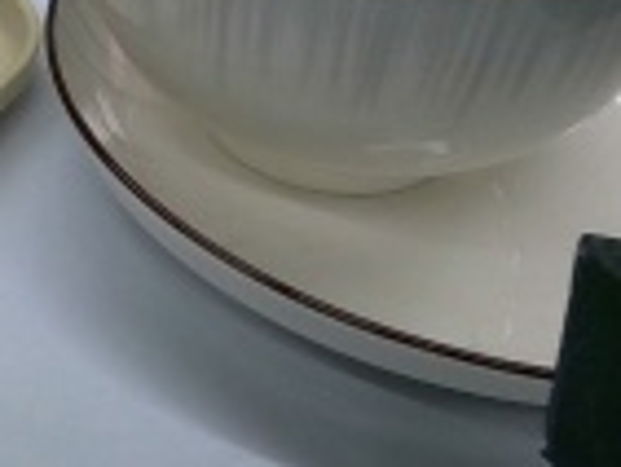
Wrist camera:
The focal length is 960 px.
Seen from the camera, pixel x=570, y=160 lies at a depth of 227 millimetres.
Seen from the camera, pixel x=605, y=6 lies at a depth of 150 millimetres.
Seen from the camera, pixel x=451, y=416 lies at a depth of 171 millimetres.
